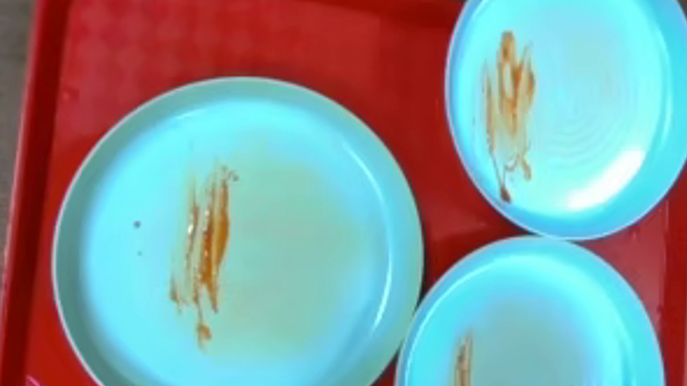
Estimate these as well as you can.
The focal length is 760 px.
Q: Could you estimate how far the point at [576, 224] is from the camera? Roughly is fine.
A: In this image, the depth of the point at [576, 224] is roughly 45 cm.
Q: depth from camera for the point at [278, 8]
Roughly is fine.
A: The distance from the camera to the point at [278, 8] is 42 cm.
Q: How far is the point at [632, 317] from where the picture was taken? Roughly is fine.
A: From the lens, the point at [632, 317] is about 45 cm away.
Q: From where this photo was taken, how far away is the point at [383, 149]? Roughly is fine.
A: From the look of it, the point at [383, 149] is 42 cm from the camera.
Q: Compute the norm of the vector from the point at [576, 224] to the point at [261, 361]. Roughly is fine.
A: Measured in 3D, the distance from the point at [576, 224] to the point at [261, 361] is 20 cm.
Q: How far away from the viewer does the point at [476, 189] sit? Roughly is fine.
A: The camera sees the point at [476, 189] at a depth of 45 cm.
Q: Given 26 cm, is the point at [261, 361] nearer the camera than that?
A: No.
